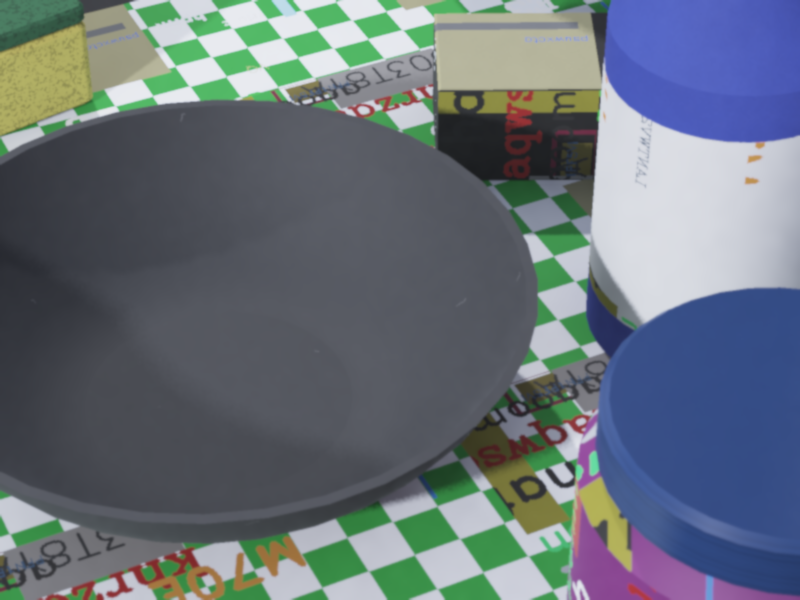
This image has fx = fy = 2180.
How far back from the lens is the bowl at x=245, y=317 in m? About 0.602 m from the camera.
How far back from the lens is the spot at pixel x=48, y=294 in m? About 0.595 m from the camera.
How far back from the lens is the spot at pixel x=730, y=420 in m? About 0.424 m from the camera.
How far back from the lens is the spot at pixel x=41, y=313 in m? About 0.592 m from the camera.
